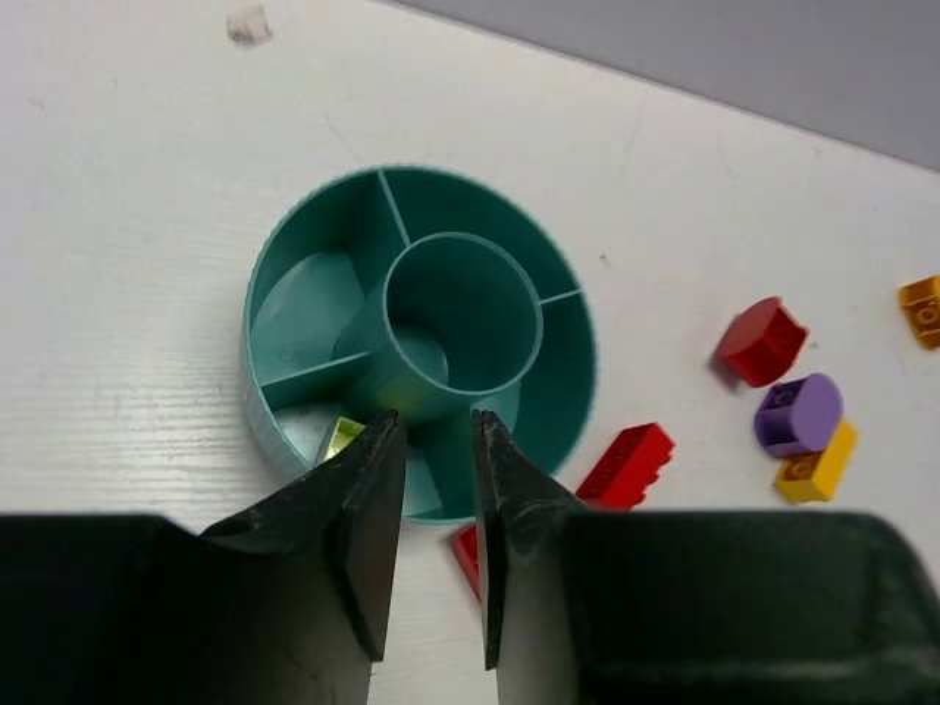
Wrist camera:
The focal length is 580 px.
Question: When passing the yellow lego seen at 808,478 over to the teal cup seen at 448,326, does the object travel leftward in the photo?
Answer: yes

Question: Suppose a coordinate system puts the yellow lego seen at 808,478 at a higher x than the teal cup. Toward which image side, left or right, does x increase?
Answer: right

